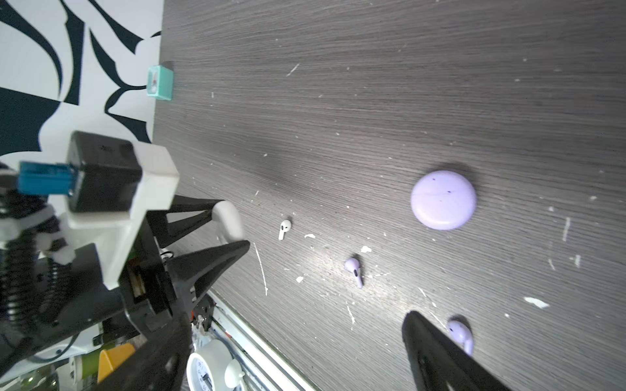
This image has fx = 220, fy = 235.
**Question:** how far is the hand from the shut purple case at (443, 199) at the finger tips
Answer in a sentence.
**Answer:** The shut purple case at (443, 199) is located 163 millimeters from the end effector's fingertips.

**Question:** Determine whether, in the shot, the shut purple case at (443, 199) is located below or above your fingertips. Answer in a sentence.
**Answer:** The shut purple case at (443, 199) appears above the fingertips in the shot.

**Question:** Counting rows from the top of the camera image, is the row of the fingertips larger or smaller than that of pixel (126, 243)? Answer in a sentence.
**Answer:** The row number is larger for the fingertips.

